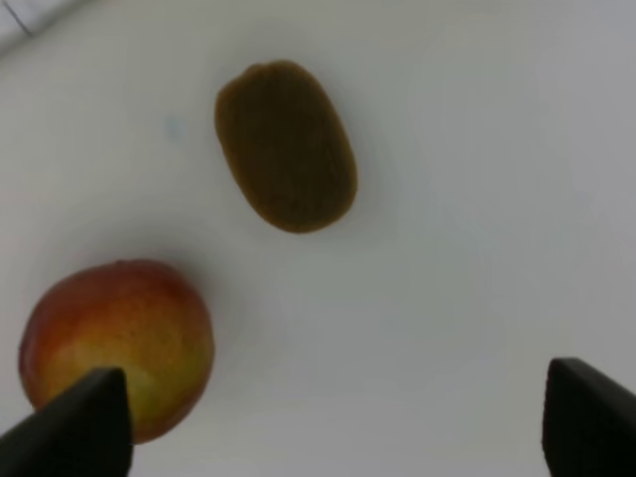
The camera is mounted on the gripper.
how wide would u say the kiwi is
=> 56 mm
What's the distance from my viewpoint to the kiwi?
=> 260 mm
